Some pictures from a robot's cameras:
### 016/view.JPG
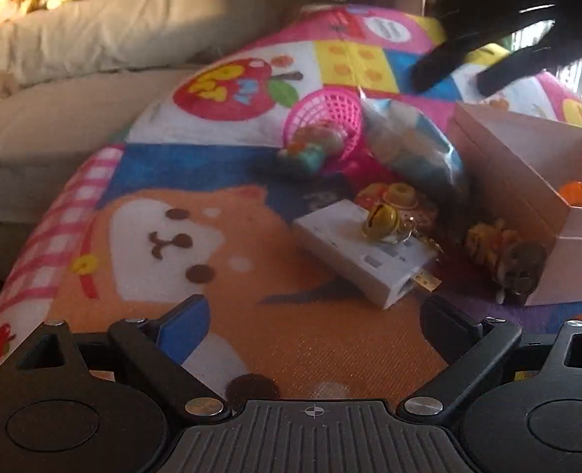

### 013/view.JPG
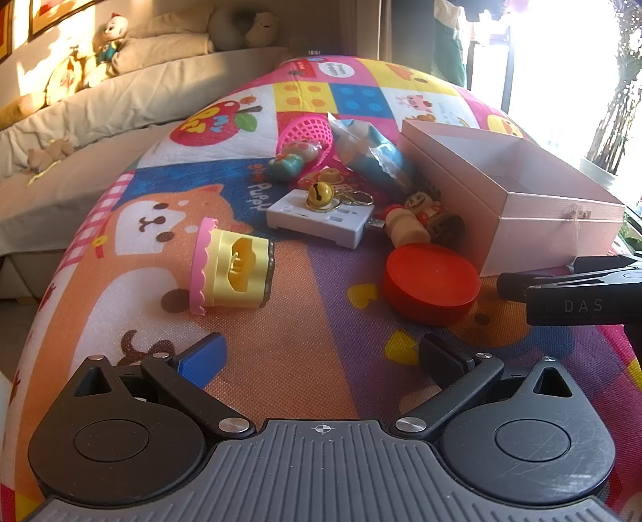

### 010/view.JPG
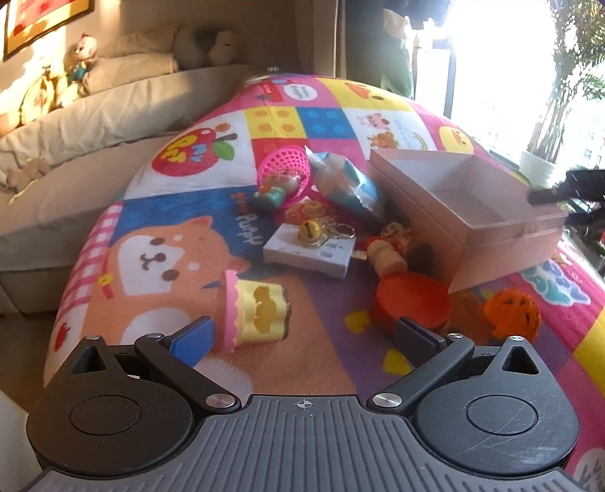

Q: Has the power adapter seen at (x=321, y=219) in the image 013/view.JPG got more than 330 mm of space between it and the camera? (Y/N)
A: N
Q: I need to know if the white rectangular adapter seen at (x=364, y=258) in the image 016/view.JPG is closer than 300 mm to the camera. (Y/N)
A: Y
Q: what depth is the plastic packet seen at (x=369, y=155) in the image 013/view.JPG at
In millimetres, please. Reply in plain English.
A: That's 230 mm.
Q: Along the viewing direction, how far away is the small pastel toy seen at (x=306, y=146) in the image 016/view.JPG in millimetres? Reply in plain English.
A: Maybe 289 mm.
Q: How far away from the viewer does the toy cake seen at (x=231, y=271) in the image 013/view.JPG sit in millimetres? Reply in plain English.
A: I'd estimate 153 mm.
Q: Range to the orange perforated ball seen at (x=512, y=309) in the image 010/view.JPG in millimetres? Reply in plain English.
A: Somewhere near 178 mm.
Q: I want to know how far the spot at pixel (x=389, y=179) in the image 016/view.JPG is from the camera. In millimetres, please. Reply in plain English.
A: It's about 271 mm away.
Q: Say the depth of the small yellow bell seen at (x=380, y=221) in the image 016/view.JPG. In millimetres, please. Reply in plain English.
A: It's about 204 mm away.
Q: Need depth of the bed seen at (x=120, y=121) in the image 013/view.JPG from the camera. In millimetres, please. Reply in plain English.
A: I'd say 973 mm.
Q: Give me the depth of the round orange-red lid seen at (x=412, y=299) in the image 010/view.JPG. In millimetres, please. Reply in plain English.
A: Its depth is about 201 mm.
